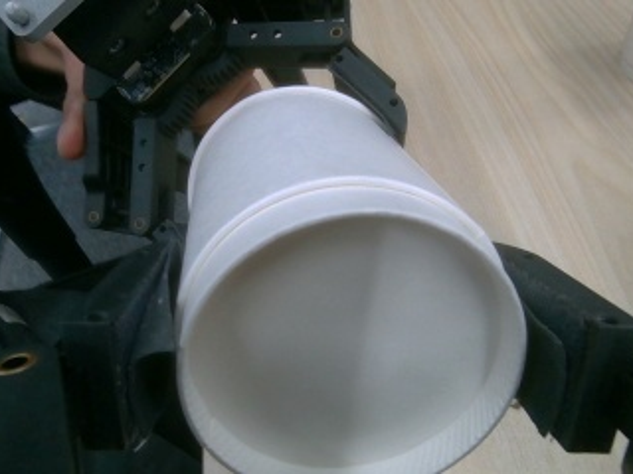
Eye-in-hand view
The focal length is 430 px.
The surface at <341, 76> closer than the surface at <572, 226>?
Yes.
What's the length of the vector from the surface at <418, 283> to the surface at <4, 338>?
37.4 centimetres.
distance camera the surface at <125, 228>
17.2 centimetres.
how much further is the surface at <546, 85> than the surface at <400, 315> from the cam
24.2 centimetres.
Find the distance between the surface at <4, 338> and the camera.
32.5 centimetres.
